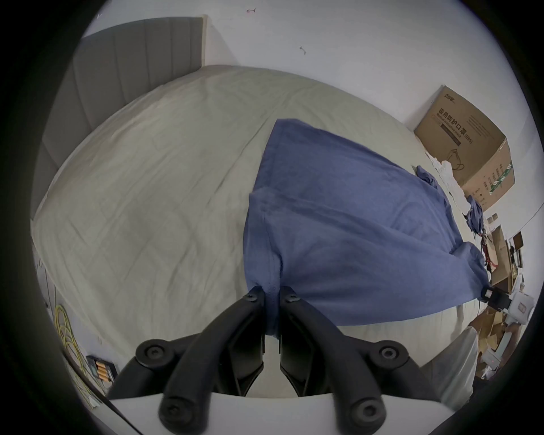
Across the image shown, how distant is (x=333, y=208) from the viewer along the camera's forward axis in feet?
0.67

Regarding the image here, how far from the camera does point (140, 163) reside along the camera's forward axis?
0.635 feet

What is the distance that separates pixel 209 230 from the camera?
0.17 m

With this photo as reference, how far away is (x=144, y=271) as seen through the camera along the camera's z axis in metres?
0.13

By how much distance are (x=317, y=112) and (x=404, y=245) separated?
0.40 metres

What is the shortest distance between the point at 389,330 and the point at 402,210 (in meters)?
0.21

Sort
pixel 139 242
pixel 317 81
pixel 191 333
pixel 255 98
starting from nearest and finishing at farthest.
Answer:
1. pixel 191 333
2. pixel 139 242
3. pixel 255 98
4. pixel 317 81

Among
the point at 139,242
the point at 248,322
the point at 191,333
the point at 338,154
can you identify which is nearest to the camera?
the point at 248,322

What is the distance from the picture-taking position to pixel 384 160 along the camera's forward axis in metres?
0.31

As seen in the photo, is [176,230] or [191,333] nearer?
[191,333]

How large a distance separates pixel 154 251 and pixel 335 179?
266 mm

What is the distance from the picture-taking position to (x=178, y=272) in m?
0.14

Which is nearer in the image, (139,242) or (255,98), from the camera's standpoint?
(139,242)

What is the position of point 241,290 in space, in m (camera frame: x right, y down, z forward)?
(-0.029, 0.069, 0.141)

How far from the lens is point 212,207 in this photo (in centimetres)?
18.0

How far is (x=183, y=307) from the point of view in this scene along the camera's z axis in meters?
0.12

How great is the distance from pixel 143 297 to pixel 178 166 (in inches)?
7.00

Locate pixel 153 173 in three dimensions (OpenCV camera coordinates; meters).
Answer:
(-0.175, -0.066, 0.188)

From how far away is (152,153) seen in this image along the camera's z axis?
20.7 cm

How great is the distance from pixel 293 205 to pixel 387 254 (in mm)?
155

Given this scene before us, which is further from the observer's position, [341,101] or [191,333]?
[341,101]

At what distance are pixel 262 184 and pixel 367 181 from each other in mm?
194

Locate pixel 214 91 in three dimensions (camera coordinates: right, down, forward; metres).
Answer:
(-0.171, -0.377, 0.360)
